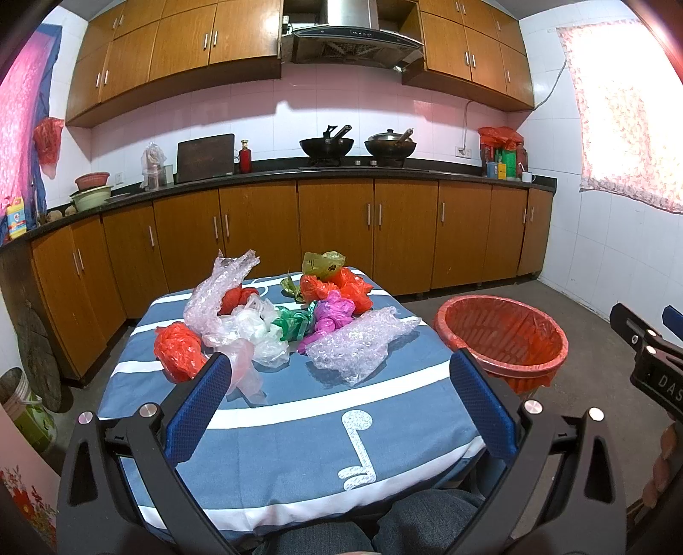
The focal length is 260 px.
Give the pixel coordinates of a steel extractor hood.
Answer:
[349, 36]

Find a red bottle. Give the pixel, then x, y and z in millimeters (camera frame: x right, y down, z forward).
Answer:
(245, 156), at (-611, -768, 1471)

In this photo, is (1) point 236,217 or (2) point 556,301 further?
(2) point 556,301

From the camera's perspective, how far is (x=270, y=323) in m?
0.398

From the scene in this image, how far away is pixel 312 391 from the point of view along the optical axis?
1.013ft

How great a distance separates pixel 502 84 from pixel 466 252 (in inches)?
54.38

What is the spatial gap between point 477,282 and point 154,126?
2.538 m

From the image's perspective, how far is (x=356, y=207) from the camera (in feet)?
4.149

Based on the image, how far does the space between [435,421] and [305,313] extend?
0.820 feet

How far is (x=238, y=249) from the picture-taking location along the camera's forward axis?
1219mm

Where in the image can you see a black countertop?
(427, 173)

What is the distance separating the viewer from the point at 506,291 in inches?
62.38

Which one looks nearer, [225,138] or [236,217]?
[236,217]

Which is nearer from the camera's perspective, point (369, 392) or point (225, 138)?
point (369, 392)

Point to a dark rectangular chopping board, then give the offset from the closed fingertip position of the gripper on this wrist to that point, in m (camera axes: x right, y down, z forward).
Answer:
(205, 157), offset (-0.888, -0.820, 1.305)

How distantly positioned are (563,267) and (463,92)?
1553mm

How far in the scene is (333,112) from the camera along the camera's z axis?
5.073 ft

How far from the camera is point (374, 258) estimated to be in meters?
1.384

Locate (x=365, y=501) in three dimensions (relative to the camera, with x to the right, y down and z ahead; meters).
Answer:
(0.023, 0.209, 0.178)

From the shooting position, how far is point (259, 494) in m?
0.173

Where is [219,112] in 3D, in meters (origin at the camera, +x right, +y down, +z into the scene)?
(-0.827, -1.116, 1.386)
